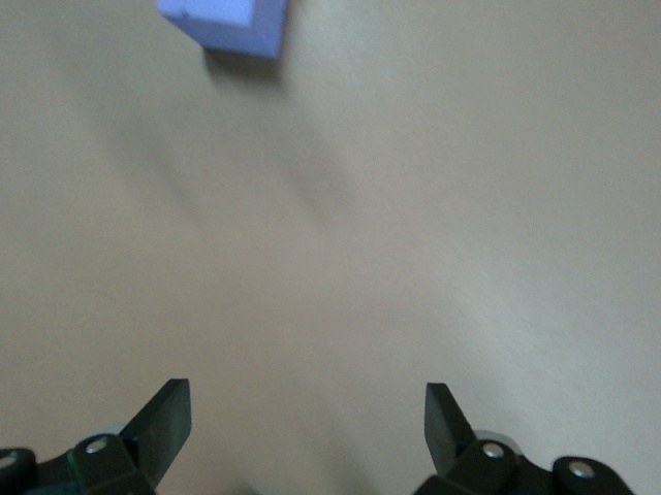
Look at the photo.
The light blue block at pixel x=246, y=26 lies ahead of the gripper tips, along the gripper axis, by 3 inches.
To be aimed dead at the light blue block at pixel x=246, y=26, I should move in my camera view up.
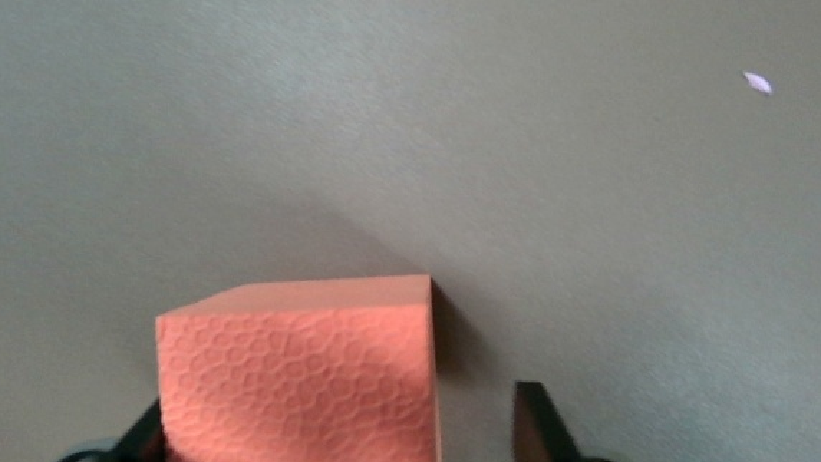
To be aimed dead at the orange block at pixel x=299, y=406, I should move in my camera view up.
